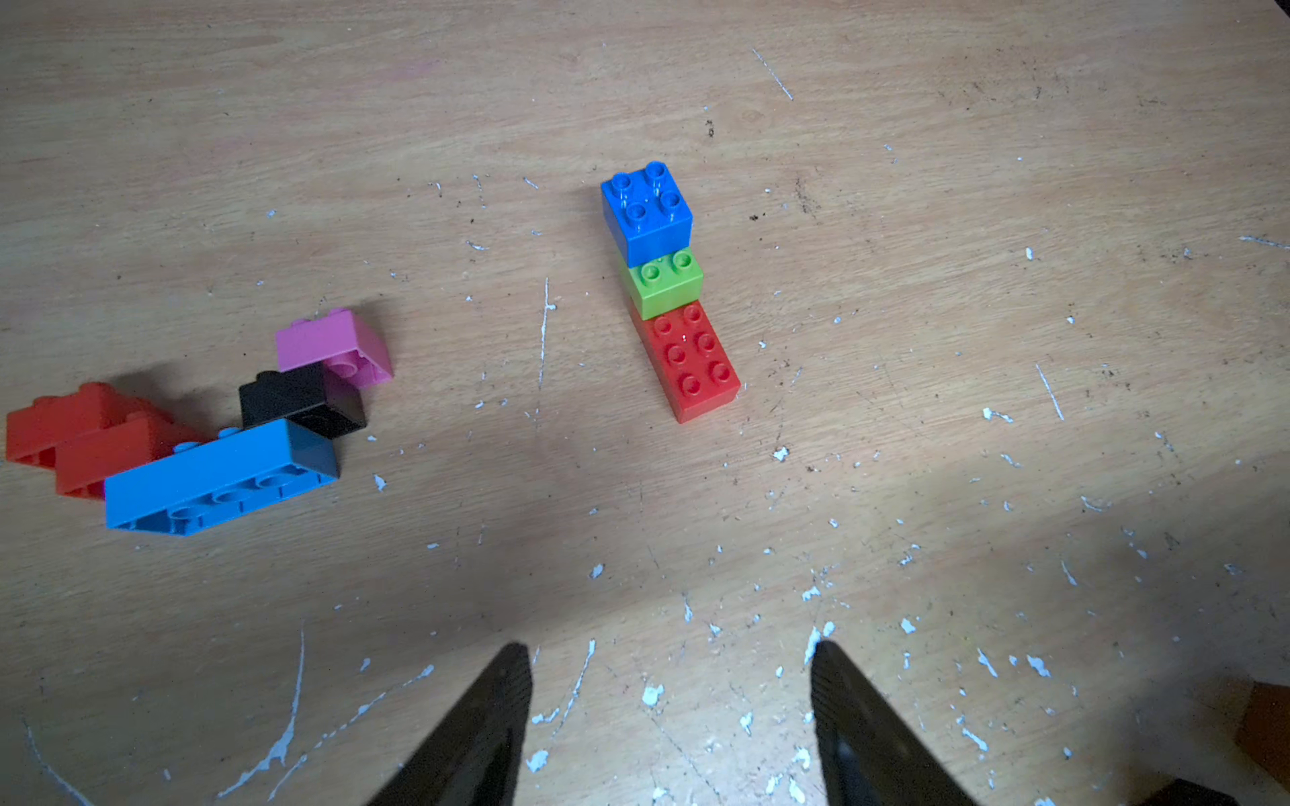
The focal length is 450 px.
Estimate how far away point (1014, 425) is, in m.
0.242
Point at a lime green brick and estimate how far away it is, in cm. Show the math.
Position in the image: (665, 283)
Edge pixels: (628, 294), (700, 267)
Size in the image = √((700 - 628)² + (294 - 267)²) = 77 px
Real size ≈ 3.5 cm
Depth = focal length × real size / size in the image = 450 × 3.5 / 77 = 20.5 cm
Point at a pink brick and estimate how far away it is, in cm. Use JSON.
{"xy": [333, 340], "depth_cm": 19.3}
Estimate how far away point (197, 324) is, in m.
0.223
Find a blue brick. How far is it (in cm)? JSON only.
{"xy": [222, 479], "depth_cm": 17.2}
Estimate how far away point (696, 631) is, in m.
0.198
